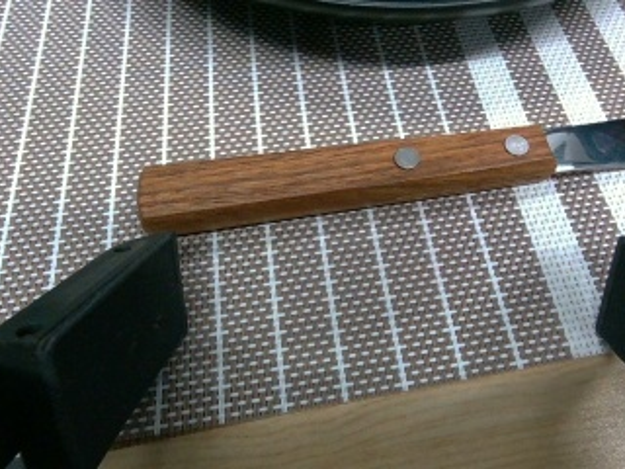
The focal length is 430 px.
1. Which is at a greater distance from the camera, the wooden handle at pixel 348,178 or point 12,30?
Point 12,30, it's more distant.
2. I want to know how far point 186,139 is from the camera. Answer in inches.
It's roughly 4.7 inches from the lens.
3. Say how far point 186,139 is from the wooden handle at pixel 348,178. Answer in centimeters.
Around 4.9 centimeters, point to point.
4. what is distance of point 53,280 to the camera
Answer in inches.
Roughly 4.1 inches from the viewpoint.
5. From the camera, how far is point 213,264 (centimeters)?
10.3 centimeters.
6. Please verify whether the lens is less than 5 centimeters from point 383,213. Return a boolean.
False
